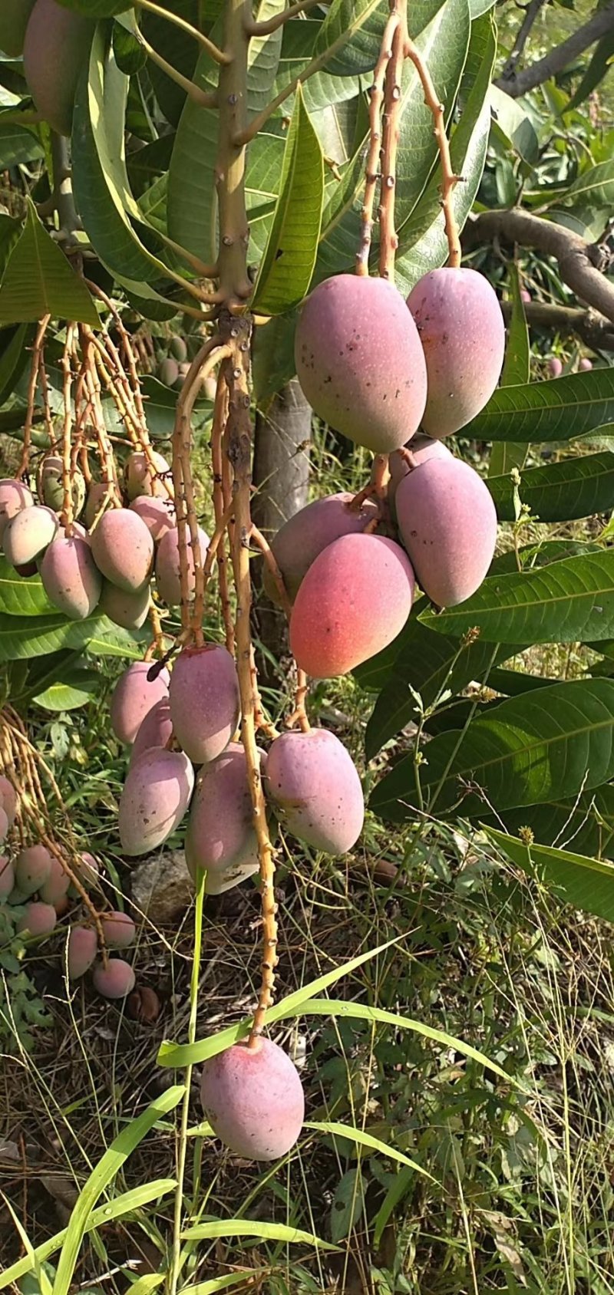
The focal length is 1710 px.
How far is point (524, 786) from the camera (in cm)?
164.9
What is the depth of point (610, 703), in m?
1.60
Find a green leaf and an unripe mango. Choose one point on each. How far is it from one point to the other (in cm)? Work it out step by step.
Green leaf: pixel (273, 1014), depth ~ 114.0 cm
Unripe mango: pixel (361, 361), depth ~ 97.5 cm
Offset in the image plane ~ 41.0 cm
Depth offset = 114.0 - 97.5 = 16.5 cm
Straight-line distance = sqrt(offset in the image plane**2 + depth offset**2) = sqrt(41.0**2 + 16.5**2) = 44.2 cm
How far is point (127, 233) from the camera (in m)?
1.21
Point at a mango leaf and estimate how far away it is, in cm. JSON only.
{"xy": [294, 220], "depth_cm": 111.4}
